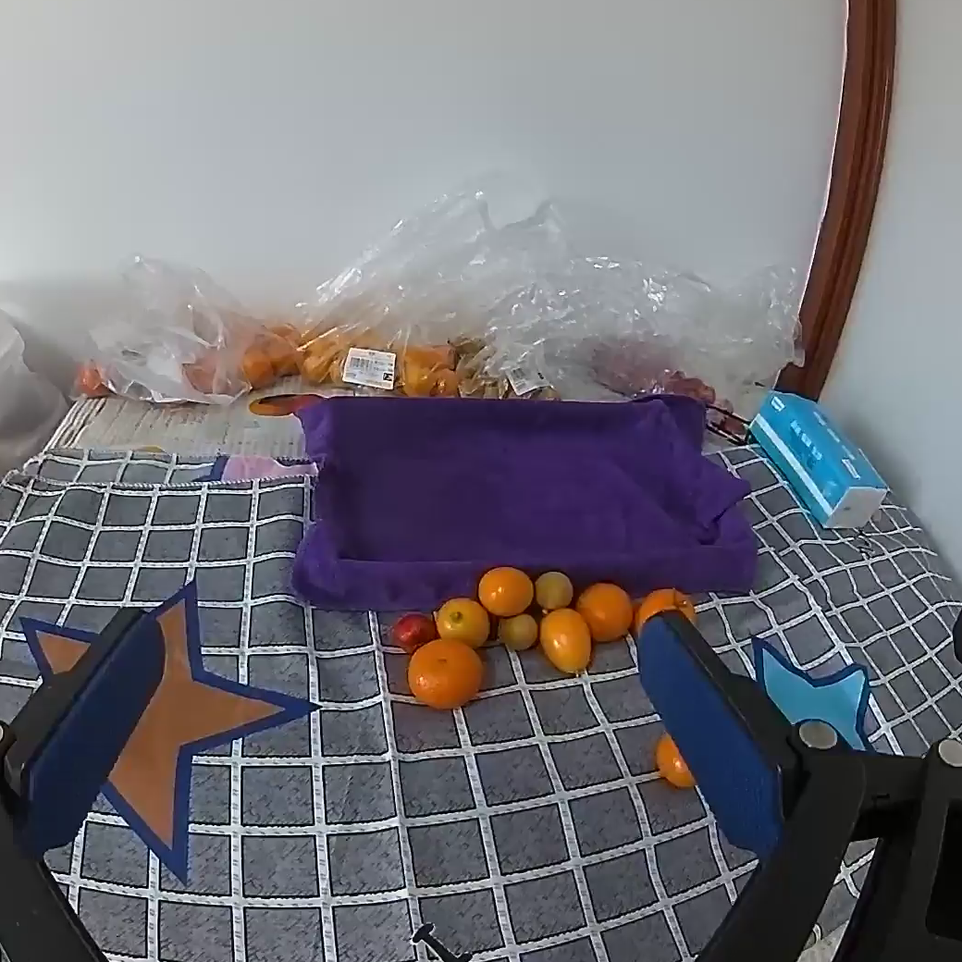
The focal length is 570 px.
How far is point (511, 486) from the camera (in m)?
0.47
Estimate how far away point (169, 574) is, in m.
0.37
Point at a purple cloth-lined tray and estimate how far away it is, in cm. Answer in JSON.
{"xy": [430, 491], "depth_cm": 45.5}
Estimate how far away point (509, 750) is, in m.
0.27
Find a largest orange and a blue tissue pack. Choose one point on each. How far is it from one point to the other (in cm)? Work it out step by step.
Largest orange: pixel (446, 671), depth ≈ 29.3 cm
Blue tissue pack: pixel (826, 470), depth ≈ 43.1 cm
Offset across the image ≈ 39.2 cm
Depth offset = 43.1 - 29.3 = 13.8 cm
Distance = sqrt(offset across the image^2 + depth offset^2) = sqrt(39.2^2 + 13.8^2) = 41.6 cm
